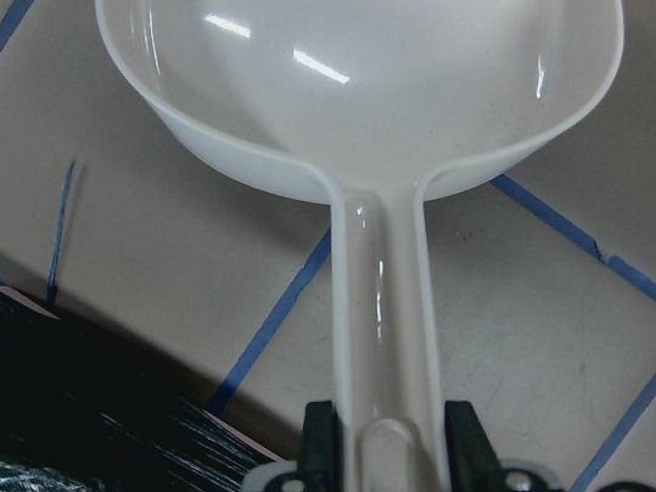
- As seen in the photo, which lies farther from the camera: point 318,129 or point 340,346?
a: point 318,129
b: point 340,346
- a: point 318,129
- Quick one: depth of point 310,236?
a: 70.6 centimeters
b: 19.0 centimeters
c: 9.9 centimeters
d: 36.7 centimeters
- d: 36.7 centimeters
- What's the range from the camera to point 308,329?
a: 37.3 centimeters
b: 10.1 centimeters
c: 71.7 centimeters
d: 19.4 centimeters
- a: 37.3 centimeters
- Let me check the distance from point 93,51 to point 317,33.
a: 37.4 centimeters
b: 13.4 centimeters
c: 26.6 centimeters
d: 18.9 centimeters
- d: 18.9 centimeters
